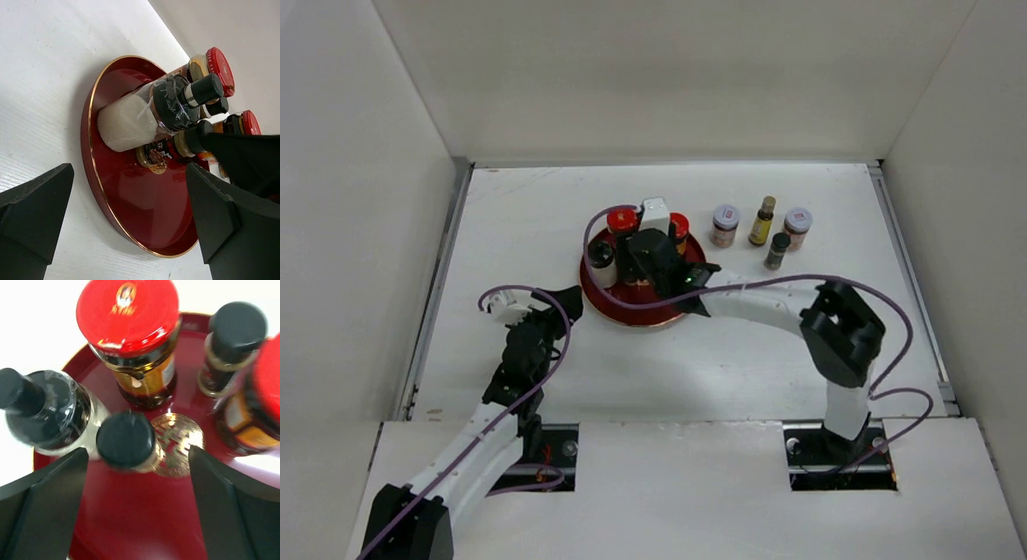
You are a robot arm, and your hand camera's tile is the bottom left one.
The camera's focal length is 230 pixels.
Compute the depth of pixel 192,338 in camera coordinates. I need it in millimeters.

That's 276 mm.

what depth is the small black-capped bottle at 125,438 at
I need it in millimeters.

The camera is 152 mm from the small black-capped bottle at 125,438.

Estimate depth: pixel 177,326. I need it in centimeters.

It's roughly 14.3 cm from the lens.

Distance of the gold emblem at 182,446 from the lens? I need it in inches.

Roughly 9.8 in.

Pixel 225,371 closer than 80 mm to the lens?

no

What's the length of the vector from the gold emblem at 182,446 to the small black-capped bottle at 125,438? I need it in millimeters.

Straight line: 113 mm.

